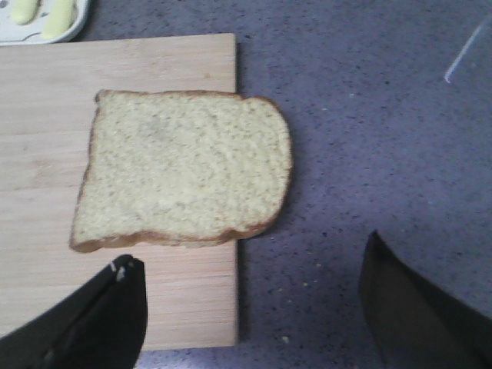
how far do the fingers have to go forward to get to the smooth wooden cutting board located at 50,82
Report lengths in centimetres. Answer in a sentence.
Measured along the approach axis, the fingertips are short of the smooth wooden cutting board located at 50,82 by 21.7 cm.
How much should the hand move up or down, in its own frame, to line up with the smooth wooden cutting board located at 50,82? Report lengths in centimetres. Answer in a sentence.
In the gripper's frame, the vertical correction needed to align with the smooth wooden cutting board located at 50,82 is 3.3 cm up.
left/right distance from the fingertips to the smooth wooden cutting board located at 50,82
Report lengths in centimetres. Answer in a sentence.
The lateral offset of the smooth wooden cutting board located at 50,82 from the gripper fingertips is 16.1 cm left.
